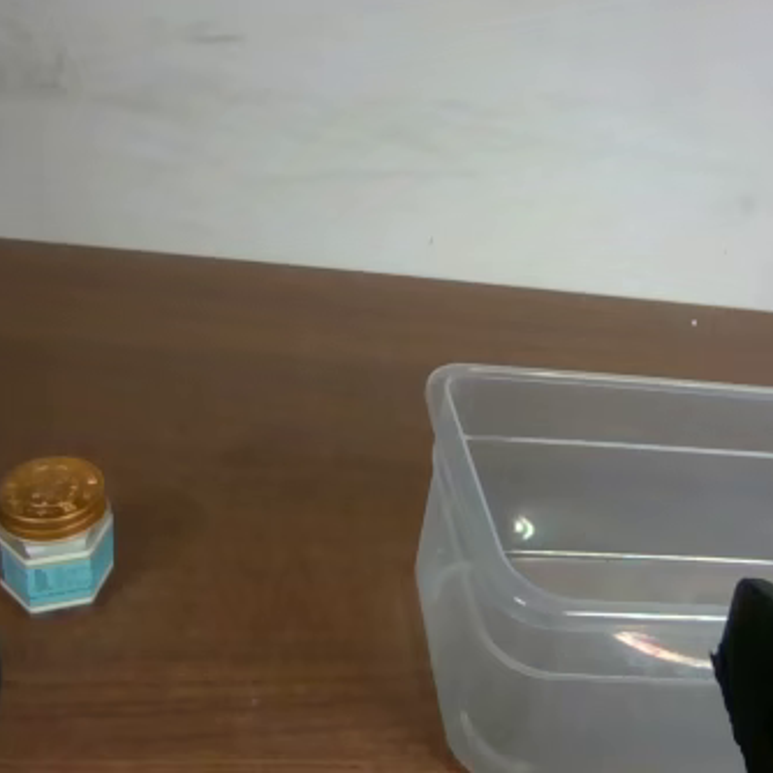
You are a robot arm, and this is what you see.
How far forward must the end effector still travel before its fingertips draw even with the jar @ column 52, row 521, in centimetres? Roughly is fine. Number only.
15
Compared with the jaws, is the container @ column 632, row 491 on the left or the right?
right
What's the along-axis gap between the gripper tips and the container @ column 632, row 491, in centimetres? Roughly is fine. Number only.
22
If I wanted my jaws lined up with the jar @ column 52, row 521, how far would I slide sideways, in centimetres? Roughly is fine.
11 left
